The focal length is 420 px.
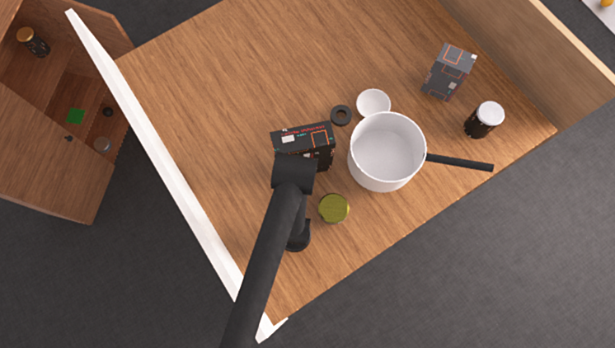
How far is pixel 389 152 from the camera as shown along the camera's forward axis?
4.070 ft

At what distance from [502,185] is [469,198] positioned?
185 mm

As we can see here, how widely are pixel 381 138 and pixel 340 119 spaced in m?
0.13

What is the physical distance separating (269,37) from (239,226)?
2.027 ft

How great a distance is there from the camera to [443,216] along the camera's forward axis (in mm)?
2141

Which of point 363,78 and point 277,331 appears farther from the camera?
point 277,331

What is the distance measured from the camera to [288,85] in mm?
1307

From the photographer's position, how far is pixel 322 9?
4.559 ft

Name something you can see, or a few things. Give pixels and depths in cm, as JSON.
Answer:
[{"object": "pot", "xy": [393, 152], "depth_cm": 124.0}, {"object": "box", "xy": [307, 143], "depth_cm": 101.9}]

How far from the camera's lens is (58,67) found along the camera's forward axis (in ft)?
5.45

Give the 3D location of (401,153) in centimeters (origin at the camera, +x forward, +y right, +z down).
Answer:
(123.9, 27.2, -5.9)

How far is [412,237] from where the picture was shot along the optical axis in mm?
2109

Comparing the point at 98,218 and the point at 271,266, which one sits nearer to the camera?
the point at 271,266

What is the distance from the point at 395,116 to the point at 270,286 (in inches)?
25.17

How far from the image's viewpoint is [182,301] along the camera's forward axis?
200.9 centimetres

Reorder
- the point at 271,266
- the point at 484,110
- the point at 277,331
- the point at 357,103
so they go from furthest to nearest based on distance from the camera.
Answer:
the point at 277,331
the point at 357,103
the point at 484,110
the point at 271,266

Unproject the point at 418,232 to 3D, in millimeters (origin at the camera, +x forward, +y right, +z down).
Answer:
(2116, 549, 292)

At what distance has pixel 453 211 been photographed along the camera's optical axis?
2149 millimetres
